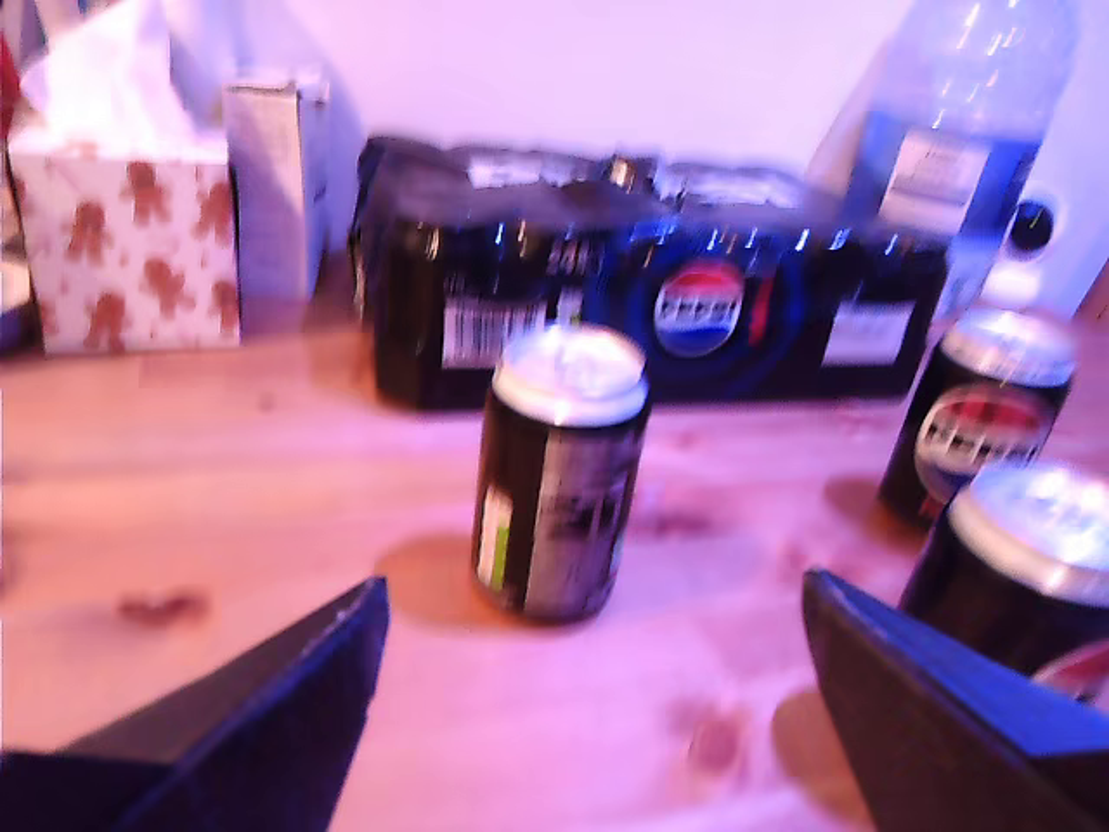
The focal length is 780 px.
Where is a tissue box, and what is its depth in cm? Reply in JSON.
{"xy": [129, 234], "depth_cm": 46.3}
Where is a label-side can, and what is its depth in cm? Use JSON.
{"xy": [567, 406], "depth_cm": 28.3}
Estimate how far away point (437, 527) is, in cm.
38.3
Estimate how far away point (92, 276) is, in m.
0.467
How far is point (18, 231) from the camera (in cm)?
45.7
